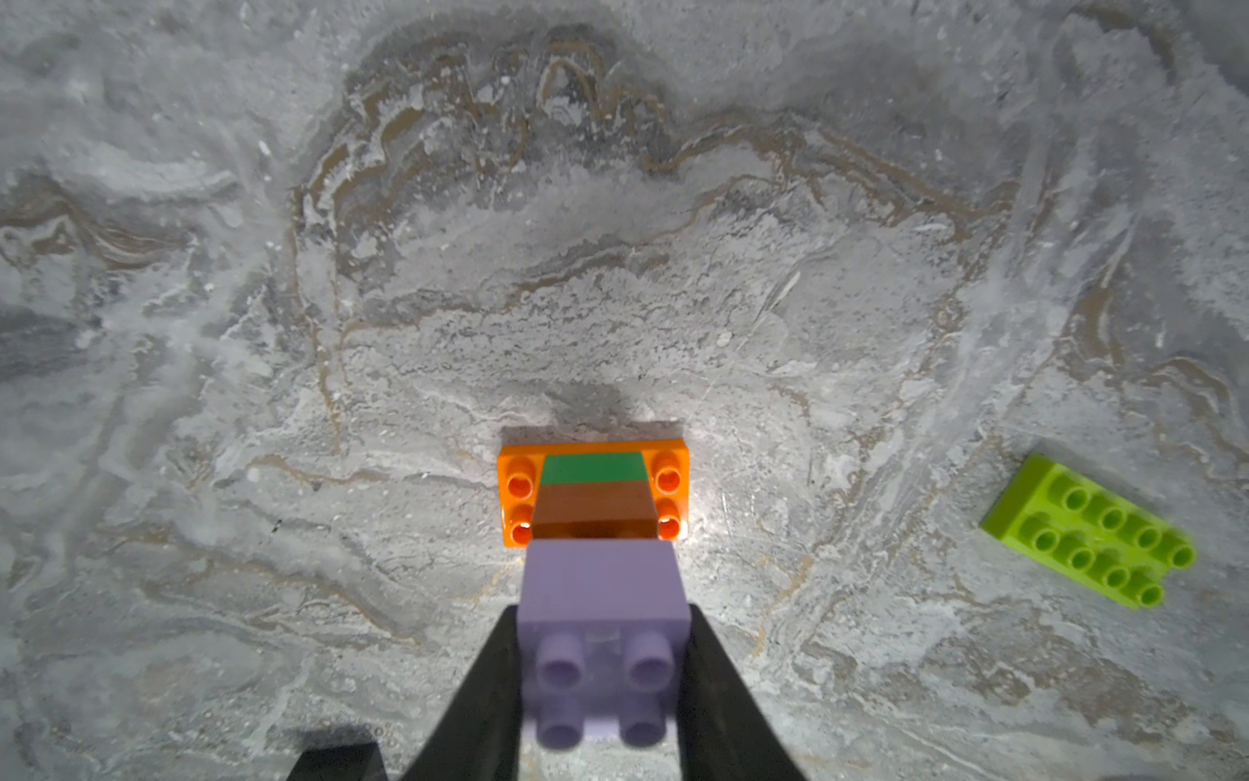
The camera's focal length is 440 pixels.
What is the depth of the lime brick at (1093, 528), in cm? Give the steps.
True size ≈ 3.2 cm
Edges: (1067, 577), (1114, 493)
Size in pixels = sqrt((1114 - 1067)^2 + (577 - 493)^2) = 96 px
Depth = focal length * true size / size in pixels = 440 * 3.2 / 96 = 14.7 cm
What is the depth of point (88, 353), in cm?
14.0
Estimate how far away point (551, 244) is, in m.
0.14
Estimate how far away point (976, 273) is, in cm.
14.4
